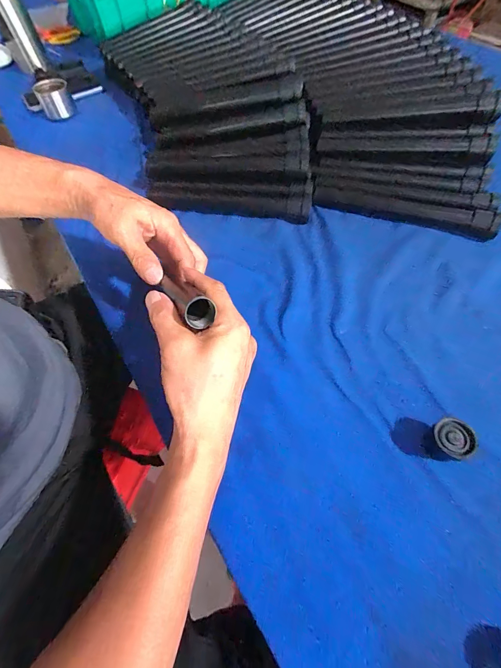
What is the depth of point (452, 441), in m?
0.275
